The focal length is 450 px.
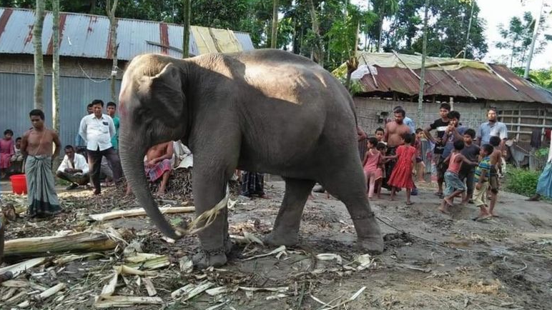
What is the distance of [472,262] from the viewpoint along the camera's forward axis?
15.8 feet

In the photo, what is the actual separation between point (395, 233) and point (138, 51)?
1101 centimetres

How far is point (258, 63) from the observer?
177 inches

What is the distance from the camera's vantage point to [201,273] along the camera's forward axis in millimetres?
4139

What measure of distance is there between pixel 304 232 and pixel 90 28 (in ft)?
39.4

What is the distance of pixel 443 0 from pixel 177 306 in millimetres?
32628

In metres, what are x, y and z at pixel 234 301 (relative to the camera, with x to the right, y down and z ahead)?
(-0.34, 1.20, 3.64)

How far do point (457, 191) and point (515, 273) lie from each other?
11.1 feet

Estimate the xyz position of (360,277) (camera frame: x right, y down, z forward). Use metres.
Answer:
(0.78, 1.14, 4.15)

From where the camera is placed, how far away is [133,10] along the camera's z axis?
19679 mm

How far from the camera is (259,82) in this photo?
432cm

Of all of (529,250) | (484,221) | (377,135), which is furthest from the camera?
(377,135)

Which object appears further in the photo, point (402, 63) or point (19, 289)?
point (402, 63)

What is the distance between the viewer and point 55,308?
140 inches

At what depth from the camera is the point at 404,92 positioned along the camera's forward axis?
16.5 metres

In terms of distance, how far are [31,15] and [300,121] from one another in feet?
46.6

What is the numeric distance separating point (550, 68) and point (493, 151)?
36081mm

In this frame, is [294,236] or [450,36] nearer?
[294,236]

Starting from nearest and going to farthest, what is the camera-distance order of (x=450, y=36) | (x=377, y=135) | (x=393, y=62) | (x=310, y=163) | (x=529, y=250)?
1. (x=310, y=163)
2. (x=529, y=250)
3. (x=377, y=135)
4. (x=393, y=62)
5. (x=450, y=36)

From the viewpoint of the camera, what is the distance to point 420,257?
4950mm

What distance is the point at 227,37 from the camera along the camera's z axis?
618 inches

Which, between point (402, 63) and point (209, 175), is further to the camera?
point (402, 63)

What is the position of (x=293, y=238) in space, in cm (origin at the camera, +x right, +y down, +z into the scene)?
(20, 94, 506)
